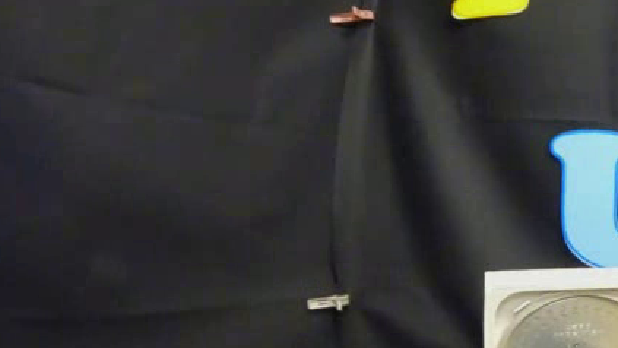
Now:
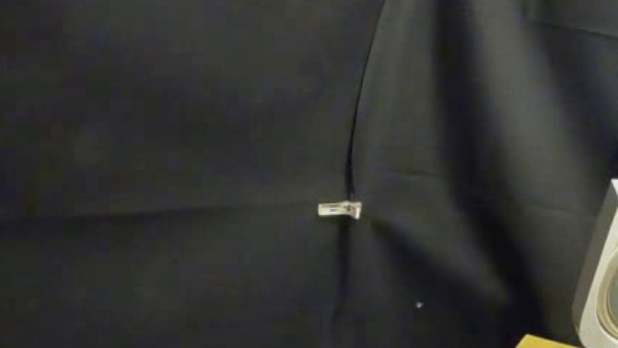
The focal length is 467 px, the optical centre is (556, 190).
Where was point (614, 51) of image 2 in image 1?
[543, 134]
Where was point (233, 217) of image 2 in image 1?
[232, 314]
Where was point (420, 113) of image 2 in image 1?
[386, 211]
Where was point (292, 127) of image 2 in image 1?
[273, 237]
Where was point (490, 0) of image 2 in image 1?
[427, 101]
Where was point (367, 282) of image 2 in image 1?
out of view
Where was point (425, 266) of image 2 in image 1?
[414, 346]
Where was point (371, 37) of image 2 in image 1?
[333, 148]
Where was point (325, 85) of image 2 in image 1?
[296, 197]
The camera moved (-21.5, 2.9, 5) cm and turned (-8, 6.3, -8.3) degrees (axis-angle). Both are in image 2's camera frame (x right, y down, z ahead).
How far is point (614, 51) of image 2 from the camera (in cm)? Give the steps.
Match in image 1: (543, 134)
Lens distortion: too large to triangulate
Depth by eye ≈ 87.2 cm
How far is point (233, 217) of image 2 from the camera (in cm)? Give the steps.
Match in image 1: (232, 314)
Lens distortion: too large to triangulate
Depth by eye ≈ 62.6 cm
